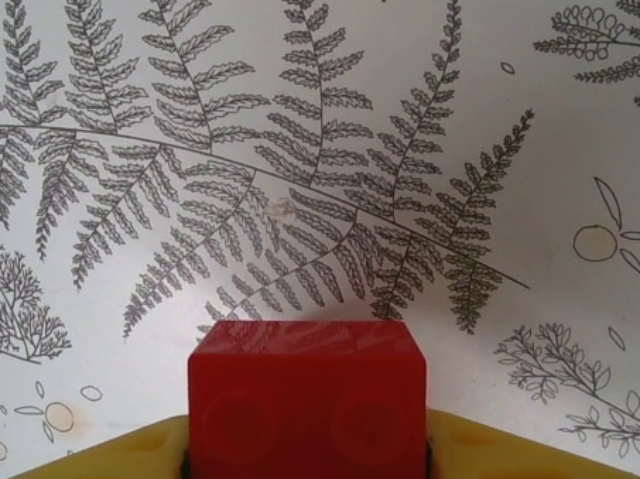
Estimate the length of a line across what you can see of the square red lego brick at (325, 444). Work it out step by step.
Actual size ≈ 3.3 cm
Opposite edges: (190, 444), (424, 444)
Size in pixels = 424 − 190 = 234 px
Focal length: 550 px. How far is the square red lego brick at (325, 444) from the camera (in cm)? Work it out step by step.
Depth = focal length × actual size ÷ size in pixels = 550 × 3.3 ÷ 234 = 7.8 cm
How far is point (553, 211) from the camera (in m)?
0.116
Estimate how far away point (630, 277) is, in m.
0.115
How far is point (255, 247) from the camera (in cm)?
13.2
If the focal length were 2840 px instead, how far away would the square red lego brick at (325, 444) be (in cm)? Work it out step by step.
Depth = focal length × actual size ÷ size in pixels = 2840 × 3.3 ÷ 234 = 40.1 cm
